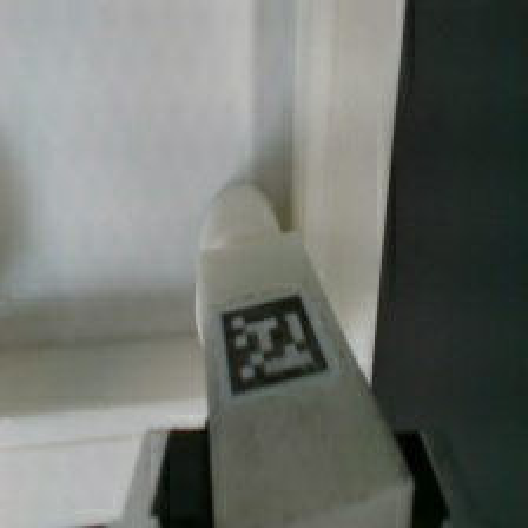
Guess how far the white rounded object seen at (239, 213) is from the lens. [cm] 12.5 cm.
